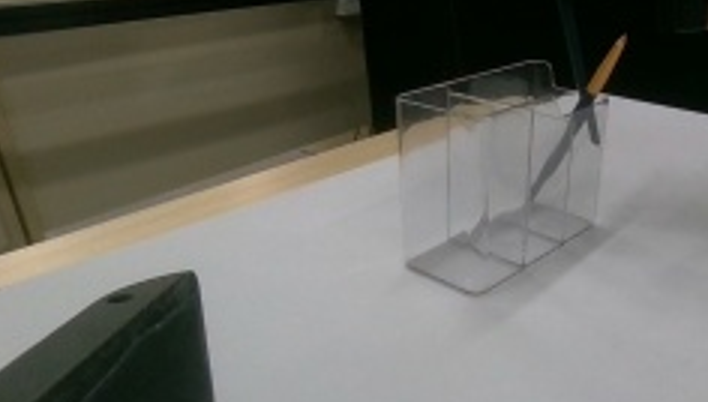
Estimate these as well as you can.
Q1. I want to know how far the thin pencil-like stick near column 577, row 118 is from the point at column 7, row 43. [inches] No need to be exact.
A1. 53 in

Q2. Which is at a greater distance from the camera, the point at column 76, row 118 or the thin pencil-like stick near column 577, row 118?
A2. the point at column 76, row 118

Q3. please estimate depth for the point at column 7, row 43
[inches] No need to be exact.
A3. 56 in

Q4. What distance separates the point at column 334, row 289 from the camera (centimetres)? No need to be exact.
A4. 37 cm

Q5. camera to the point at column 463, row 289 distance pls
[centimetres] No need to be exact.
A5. 35 cm

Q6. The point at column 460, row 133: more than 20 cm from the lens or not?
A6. yes

